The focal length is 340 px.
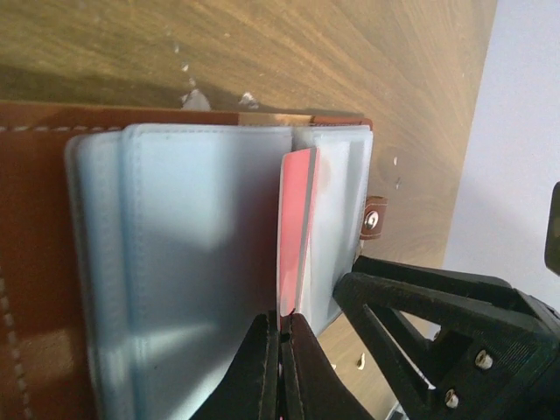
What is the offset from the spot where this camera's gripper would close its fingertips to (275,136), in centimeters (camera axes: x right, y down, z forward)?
(-0.2, -5.7, 0.8)

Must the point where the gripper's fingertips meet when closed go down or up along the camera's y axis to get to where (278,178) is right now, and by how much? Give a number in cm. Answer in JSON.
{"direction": "up", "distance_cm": 4.5}

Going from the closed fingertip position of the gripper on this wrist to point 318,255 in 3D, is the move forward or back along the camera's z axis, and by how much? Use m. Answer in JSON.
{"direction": "forward", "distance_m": 0.047}

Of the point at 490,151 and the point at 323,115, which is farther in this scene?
the point at 490,151

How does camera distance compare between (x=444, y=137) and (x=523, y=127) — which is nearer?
(x=444, y=137)

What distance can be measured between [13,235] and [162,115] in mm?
37

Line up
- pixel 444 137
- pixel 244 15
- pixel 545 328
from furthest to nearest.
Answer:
1. pixel 444 137
2. pixel 545 328
3. pixel 244 15

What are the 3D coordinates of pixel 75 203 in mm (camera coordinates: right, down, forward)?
(-38, -2, 63)

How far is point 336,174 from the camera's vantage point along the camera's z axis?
0.462 ft

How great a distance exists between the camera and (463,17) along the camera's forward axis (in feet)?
1.03

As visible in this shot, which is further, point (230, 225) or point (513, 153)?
point (513, 153)

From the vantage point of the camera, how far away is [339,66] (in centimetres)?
14.1

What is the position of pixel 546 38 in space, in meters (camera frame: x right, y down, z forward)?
(0.391, -0.255, 0.497)

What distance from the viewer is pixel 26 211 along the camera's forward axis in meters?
0.06

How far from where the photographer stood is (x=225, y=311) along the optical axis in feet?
0.33

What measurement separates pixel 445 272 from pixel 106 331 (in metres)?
0.16

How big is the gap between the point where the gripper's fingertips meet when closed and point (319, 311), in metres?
0.06

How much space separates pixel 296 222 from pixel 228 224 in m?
0.03

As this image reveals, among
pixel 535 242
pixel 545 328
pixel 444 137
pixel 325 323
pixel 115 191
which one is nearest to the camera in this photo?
pixel 115 191

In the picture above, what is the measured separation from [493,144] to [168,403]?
1.943 feet

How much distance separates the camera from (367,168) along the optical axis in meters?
0.17

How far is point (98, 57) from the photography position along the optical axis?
6.4 centimetres

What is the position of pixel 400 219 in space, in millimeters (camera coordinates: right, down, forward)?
(94, 4, 266)

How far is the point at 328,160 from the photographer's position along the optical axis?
13.3cm

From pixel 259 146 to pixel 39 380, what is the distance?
7.3 centimetres

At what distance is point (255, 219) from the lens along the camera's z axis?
10.3cm

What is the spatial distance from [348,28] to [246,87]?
0.232 feet
